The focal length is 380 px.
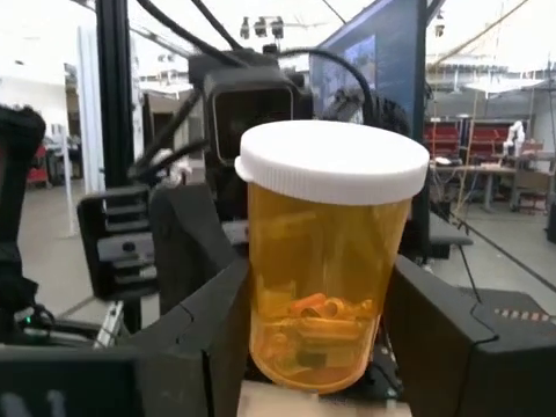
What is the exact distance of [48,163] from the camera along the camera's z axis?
4.77 metres

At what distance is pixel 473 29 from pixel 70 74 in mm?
4878

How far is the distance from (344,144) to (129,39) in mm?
538

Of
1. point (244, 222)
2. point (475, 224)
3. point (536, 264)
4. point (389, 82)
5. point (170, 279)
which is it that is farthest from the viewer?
point (475, 224)

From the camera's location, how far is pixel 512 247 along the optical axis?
4.06 m

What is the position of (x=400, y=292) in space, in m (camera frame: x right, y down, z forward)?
(0.029, 0.020, 0.089)

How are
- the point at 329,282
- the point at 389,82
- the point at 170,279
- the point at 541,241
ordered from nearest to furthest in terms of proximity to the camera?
the point at 329,282 → the point at 170,279 → the point at 389,82 → the point at 541,241

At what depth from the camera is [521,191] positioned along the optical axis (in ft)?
16.09

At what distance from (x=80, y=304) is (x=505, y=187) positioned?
16.827 feet

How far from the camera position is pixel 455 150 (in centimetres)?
482.9

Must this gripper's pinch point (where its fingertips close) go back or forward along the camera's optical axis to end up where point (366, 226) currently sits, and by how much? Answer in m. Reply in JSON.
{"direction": "back", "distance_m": 0.024}

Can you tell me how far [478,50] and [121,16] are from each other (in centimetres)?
508.2

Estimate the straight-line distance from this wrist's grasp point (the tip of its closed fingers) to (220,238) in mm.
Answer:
59

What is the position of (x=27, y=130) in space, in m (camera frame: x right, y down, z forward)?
(-0.428, -0.133, 0.634)

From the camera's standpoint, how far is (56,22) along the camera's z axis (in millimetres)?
4442

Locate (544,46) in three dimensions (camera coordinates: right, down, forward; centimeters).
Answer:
(320.7, -194.2, 447.0)

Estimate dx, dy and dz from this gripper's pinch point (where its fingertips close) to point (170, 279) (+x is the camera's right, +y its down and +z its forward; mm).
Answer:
(-59, 13, 61)

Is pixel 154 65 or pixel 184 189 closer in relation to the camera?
pixel 184 189

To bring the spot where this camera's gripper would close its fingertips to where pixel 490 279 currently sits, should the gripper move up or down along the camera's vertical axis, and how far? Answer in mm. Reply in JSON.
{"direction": "down", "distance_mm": 597}

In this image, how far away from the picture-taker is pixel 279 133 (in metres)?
0.10

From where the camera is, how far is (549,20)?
4389mm

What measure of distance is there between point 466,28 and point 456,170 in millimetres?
1703

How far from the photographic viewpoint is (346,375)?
0.10m

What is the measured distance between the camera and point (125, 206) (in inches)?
7.59

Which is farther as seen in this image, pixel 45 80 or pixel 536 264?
pixel 45 80

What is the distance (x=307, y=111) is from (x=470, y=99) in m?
5.24

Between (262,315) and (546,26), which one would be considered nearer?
(262,315)
